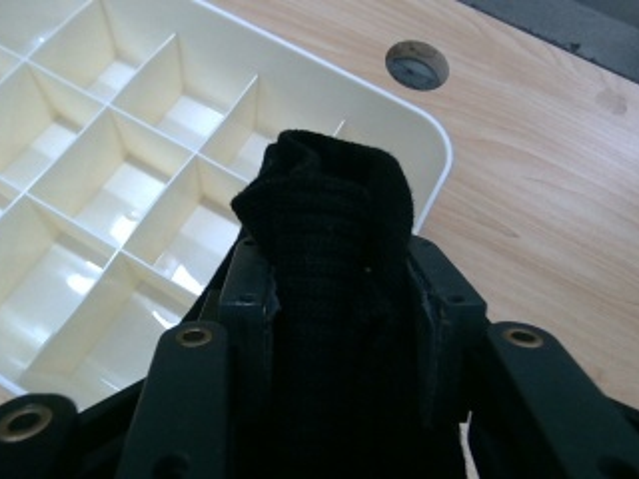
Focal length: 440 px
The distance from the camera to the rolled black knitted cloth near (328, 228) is 3.3 in.
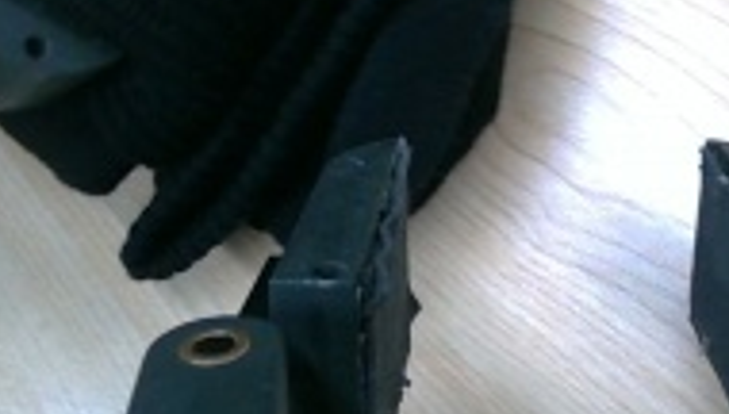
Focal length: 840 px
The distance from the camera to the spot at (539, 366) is 5.2 in.
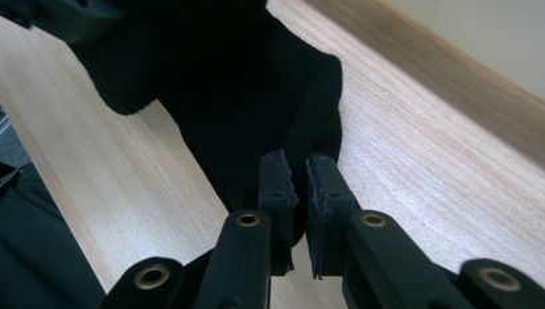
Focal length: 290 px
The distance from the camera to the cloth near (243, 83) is 5.7 in.
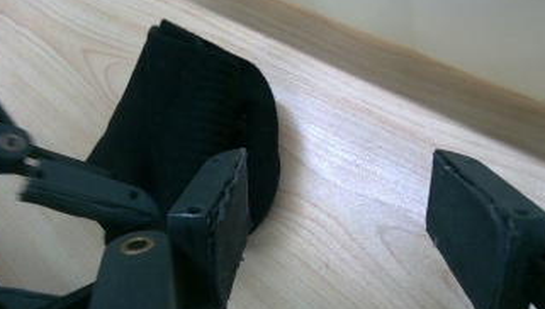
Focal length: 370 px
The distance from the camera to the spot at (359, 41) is 7.2 in.
